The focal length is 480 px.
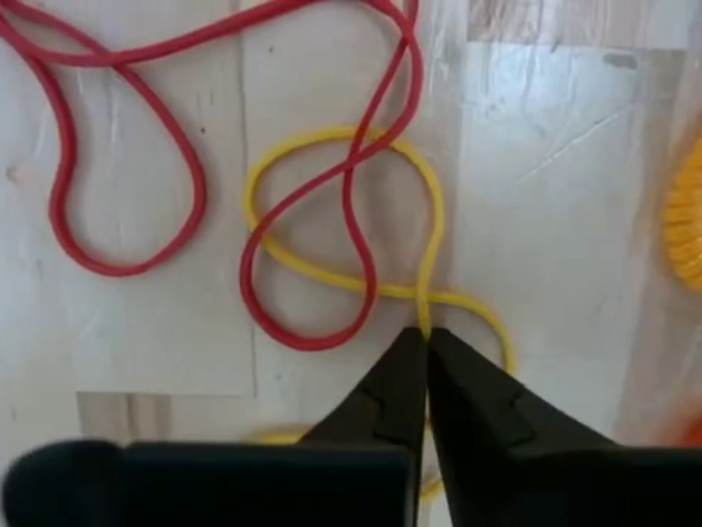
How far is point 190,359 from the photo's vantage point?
0.354 ft

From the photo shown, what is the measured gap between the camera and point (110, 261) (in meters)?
0.103

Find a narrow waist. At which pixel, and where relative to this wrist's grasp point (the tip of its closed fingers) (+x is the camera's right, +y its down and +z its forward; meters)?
[424, 306], offset (-0.002, -0.010, -0.007)

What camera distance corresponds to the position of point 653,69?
86mm

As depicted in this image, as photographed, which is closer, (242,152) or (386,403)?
(386,403)

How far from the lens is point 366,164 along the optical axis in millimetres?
94

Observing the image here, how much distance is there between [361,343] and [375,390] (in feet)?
0.104

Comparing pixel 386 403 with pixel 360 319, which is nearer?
pixel 386 403

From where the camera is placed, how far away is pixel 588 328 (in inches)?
3.96

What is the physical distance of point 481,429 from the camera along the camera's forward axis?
0.063 metres

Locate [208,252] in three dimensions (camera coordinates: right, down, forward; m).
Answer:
(-0.029, -0.002, 0.101)

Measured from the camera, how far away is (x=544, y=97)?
0.089 metres

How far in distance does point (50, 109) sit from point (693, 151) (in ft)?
0.414

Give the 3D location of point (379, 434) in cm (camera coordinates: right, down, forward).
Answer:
(0.4, 2.2, 6.0)

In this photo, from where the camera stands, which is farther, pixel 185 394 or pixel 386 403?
pixel 185 394

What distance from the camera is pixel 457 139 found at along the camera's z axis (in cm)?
9.2

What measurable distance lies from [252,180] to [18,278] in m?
0.056
